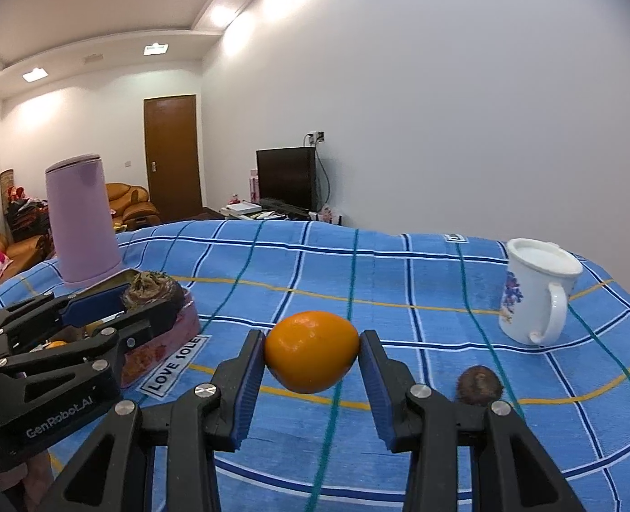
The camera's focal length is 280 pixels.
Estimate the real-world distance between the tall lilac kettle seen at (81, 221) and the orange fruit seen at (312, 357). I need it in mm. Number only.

474

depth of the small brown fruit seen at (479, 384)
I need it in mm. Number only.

169

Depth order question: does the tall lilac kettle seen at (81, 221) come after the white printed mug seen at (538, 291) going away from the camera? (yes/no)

Yes.

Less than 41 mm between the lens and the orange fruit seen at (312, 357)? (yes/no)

No.

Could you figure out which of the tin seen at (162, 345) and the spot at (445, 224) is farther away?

spot at (445, 224)

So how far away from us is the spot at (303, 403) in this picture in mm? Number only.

191

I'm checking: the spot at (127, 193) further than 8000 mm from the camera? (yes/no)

No.

